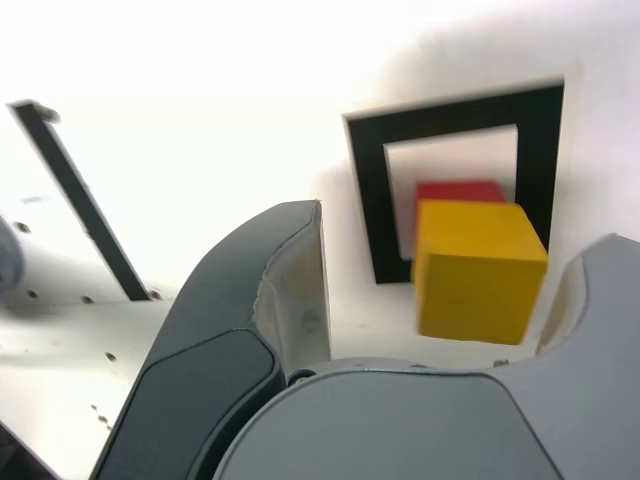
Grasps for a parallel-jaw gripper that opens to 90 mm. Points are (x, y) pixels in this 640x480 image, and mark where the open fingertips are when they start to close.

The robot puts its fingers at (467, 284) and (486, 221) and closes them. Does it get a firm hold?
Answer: No

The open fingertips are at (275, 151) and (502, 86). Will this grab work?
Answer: No

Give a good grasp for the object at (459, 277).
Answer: [[361, 244], [580, 264]]

